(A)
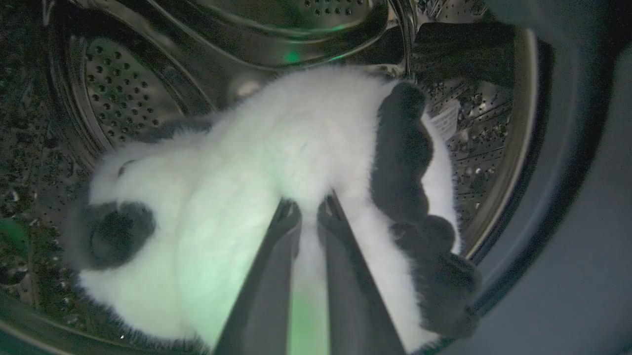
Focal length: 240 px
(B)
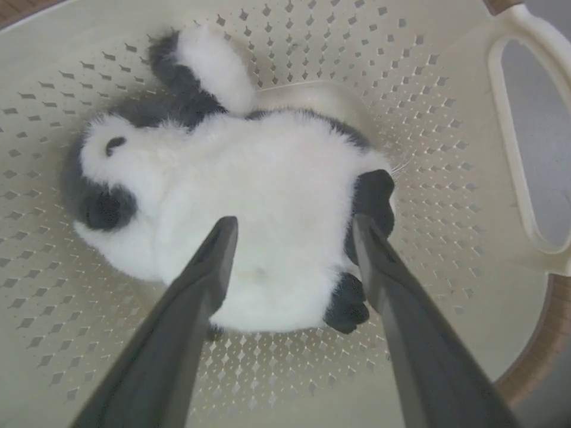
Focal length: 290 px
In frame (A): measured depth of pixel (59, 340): 14.0 cm
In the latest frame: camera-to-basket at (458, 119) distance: 16.3 cm
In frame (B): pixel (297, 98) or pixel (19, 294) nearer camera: pixel (19, 294)
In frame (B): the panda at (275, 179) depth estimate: 15.8 cm
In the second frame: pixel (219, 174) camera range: 15.9 cm
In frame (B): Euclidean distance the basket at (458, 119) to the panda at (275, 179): 11.4 cm
